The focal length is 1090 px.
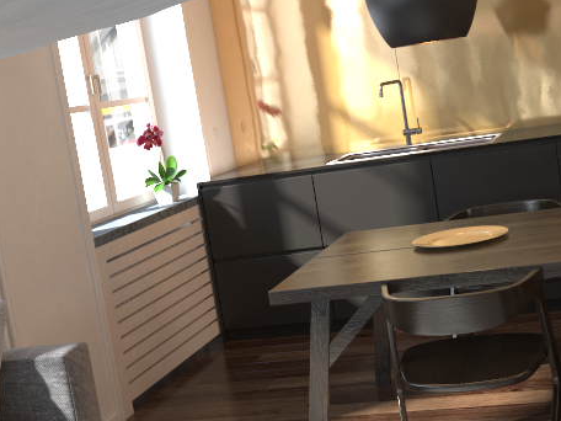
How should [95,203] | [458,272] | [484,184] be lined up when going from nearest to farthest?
1. [458,272]
2. [484,184]
3. [95,203]

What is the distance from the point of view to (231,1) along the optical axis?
20.9ft

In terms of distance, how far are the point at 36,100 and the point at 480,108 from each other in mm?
2637

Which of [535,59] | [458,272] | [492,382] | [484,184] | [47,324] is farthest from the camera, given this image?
[535,59]

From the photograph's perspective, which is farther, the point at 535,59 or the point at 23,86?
the point at 535,59

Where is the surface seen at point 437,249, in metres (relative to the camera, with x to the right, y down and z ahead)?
(0.56, 0.14, 3.87)

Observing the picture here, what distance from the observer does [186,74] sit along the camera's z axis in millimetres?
6018

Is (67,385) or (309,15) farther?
(309,15)

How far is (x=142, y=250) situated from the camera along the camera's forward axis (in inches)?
204

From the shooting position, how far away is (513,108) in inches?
236

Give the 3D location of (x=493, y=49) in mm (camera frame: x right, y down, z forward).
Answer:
(1185, -892, 5963)

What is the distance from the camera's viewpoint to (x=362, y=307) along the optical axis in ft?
11.8

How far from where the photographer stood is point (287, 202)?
572 centimetres

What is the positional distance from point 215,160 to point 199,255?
66 centimetres

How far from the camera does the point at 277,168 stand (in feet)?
19.6

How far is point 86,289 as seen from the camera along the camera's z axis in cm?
466

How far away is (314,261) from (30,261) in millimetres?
1111

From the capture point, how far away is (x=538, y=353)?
3.36 metres

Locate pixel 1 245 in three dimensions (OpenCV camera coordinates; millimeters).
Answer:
(-1026, 128, 4099)

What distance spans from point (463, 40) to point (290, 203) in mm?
1360

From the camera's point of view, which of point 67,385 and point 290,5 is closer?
point 67,385

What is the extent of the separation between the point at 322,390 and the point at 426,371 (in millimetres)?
411

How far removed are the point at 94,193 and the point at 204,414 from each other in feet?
69.6
